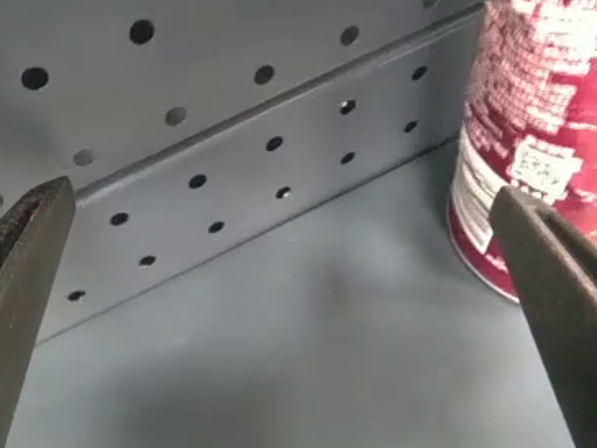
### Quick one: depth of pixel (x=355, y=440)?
That's 15 cm.

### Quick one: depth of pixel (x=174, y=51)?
That's 12 cm.

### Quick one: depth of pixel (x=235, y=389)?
That's 16 cm.

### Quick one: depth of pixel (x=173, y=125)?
That's 13 cm.

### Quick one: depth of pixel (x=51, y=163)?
That's 12 cm.

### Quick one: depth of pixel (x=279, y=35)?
That's 13 cm.

